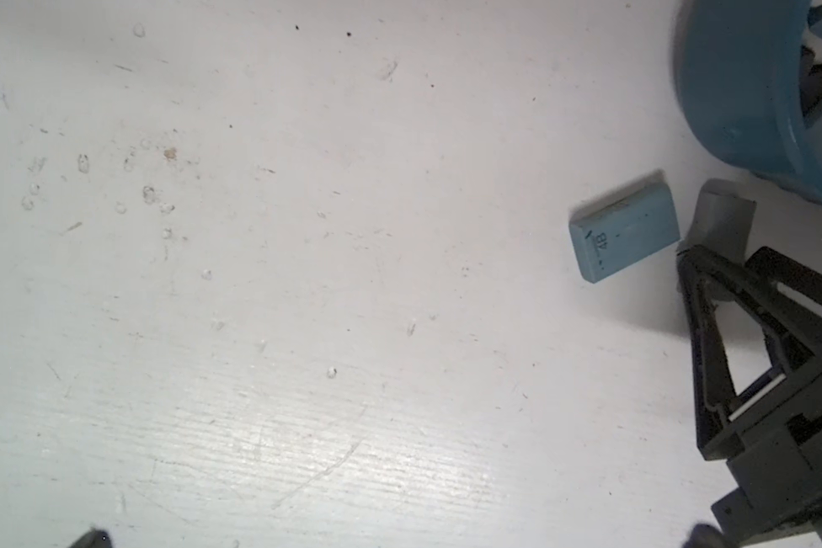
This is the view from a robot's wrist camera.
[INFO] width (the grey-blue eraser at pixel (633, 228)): 0.03 m
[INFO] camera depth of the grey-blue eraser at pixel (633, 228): 0.24 m
